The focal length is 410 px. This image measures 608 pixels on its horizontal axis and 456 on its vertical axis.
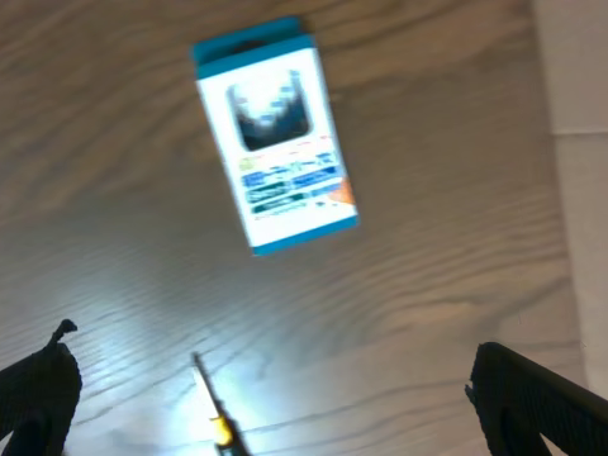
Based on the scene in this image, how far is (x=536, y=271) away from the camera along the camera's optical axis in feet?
1.165

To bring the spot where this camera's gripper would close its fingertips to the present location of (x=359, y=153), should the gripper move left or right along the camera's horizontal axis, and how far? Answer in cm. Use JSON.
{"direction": "right", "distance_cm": 4.8}

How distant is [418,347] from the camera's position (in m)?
0.350

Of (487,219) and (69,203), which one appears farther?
(487,219)

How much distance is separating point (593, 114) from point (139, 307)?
0.351 metres

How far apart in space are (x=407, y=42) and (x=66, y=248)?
0.283 m

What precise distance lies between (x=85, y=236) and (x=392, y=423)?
29.4 centimetres

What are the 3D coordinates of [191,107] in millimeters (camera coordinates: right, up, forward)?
(-77, 83, 276)

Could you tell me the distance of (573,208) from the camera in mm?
341

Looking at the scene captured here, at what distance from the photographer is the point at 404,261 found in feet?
1.085

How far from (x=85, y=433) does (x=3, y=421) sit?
30.3 centimetres

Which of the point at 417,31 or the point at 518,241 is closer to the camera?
the point at 417,31

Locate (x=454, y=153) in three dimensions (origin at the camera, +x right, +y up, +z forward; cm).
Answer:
(11.3, 5.6, 32.0)

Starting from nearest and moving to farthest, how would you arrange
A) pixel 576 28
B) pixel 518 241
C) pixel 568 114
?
pixel 576 28 < pixel 568 114 < pixel 518 241

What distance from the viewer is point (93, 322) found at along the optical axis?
293 millimetres

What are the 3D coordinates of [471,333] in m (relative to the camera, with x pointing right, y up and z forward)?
(0.140, -0.089, 0.356)

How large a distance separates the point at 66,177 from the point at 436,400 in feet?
1.134

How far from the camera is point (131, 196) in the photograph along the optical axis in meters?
0.280

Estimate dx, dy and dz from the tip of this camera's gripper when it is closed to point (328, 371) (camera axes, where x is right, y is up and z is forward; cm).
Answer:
(2.7, -8.3, 24.4)

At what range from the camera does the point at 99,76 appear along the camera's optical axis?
261 millimetres

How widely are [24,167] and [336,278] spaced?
23.6 centimetres

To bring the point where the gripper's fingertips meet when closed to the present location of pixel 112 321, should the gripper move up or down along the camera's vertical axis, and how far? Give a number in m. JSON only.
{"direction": "down", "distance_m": 0.035}

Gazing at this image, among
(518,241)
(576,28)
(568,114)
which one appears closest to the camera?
(576,28)

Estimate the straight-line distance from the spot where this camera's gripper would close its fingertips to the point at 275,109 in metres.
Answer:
0.208

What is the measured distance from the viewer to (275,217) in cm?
28.2

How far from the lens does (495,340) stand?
36.2 cm

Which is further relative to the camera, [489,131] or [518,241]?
[518,241]
